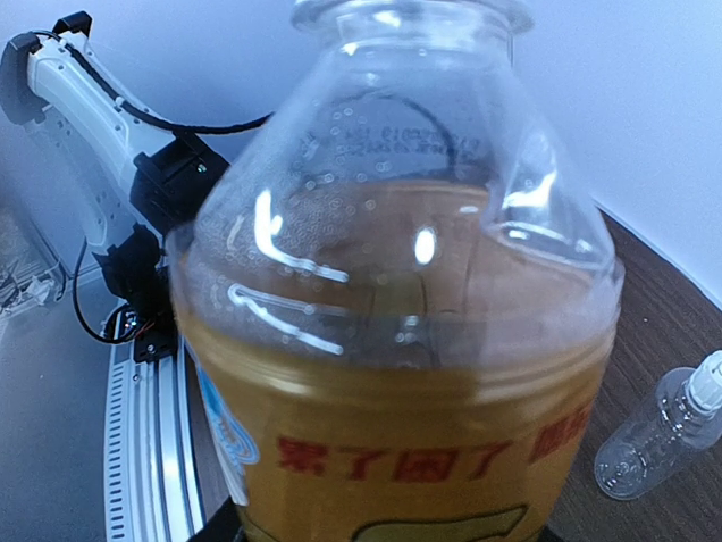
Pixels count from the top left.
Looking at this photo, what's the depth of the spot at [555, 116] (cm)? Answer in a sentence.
Judging by eye, the spot at [555, 116] is 63.7 cm from the camera.
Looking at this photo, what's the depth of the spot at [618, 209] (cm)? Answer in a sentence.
Judging by eye, the spot at [618, 209] is 56.9 cm from the camera.
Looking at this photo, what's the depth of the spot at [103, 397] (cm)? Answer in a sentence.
Judging by eye, the spot at [103, 397] is 43.2 cm from the camera.
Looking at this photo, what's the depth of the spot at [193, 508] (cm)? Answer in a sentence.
Judging by eye, the spot at [193, 508] is 7.4 cm from the camera.
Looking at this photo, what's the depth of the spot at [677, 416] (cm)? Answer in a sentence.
Judging by eye, the spot at [677, 416] is 18.6 cm from the camera.
